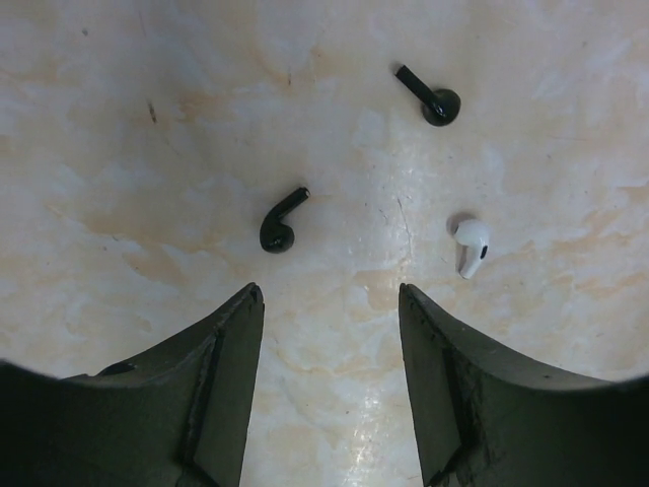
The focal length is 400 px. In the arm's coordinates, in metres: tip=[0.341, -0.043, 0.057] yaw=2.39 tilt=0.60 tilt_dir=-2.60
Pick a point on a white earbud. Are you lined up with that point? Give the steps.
White earbud: pixel (472, 233)
Spot straight below the gripper: (316, 257)
Gap right in the image ≈ 0.076 m
Gap up in the image ≈ 0.009 m
Image right, in the arm's axes = (cos(yaw), sin(yaw)) = (cos(2.39), sin(2.39)) = (-0.731, 0.683)
Image up, in the arm's axes = (-sin(yaw), cos(yaw)) = (-0.683, -0.731)
Move = gap right * image right + gap up * image up = 0.076 * (-0.731, 0.683) + 0.009 * (-0.683, -0.731) = (-0.062, 0.045) m
Target = tip + move = (0.341, -0.043) + (-0.062, 0.045) = (0.279, 0.002) m
Length of the move = sqrt((-0.062)^2 + 0.045^2) = 0.077 m
Lined up (within 0.02 m)? 0.077 >= 0.02, so no
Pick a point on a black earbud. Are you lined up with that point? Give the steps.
Black earbud: pixel (276, 235)
Spot straight below the gripper: (316, 257)
Gap right in the image ≈ -0.019 m
Gap up in the image ≈ 0.014 m
Image right, in the arm's axes = (cos(yaw), sin(yaw)) = (cos(2.39), sin(2.39)) = (-0.731, 0.683)
Image up, in the arm's axes = (-sin(yaw), cos(yaw)) = (-0.683, -0.731)
Move = gap right * image right + gap up * image up = -0.019 * (-0.731, 0.683) + 0.014 * (-0.683, -0.731) = (0.004, -0.023) m
Target = tip + move = (0.341, -0.043) + (0.004, -0.023) = (0.345, -0.066) m
Length of the move = sqrt(0.004^2 + (-0.023)^2) = 0.023 m
Lined up (within 0.02 m)? 0.023 >= 0.02, so no
